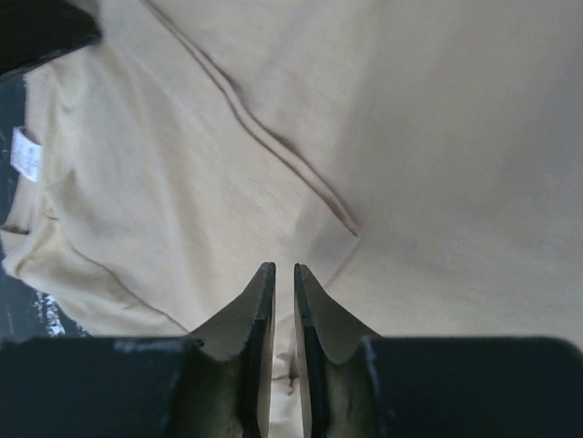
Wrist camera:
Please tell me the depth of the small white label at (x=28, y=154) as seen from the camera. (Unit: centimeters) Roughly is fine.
29 cm
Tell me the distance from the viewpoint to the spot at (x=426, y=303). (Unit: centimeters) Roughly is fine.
16 cm
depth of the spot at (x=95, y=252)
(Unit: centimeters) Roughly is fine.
27 cm
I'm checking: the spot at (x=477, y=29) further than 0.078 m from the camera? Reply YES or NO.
YES
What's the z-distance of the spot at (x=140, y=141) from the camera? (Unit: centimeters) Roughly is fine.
22 cm
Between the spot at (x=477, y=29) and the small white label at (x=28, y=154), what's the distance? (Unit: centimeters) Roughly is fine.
31 cm
